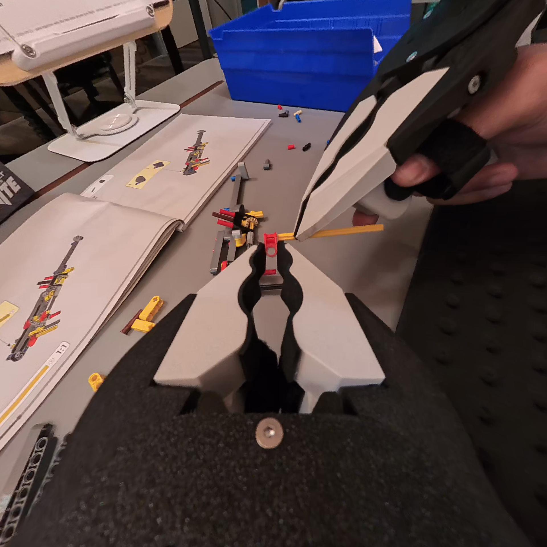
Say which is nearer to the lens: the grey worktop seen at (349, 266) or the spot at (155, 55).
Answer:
grey worktop seen at (349, 266)
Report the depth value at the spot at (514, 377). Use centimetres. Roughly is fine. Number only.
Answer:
13
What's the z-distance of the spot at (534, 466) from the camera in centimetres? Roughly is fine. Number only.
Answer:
11
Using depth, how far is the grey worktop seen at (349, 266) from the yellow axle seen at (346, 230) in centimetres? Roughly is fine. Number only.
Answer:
7
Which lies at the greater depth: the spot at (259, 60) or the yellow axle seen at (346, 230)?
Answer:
spot at (259, 60)
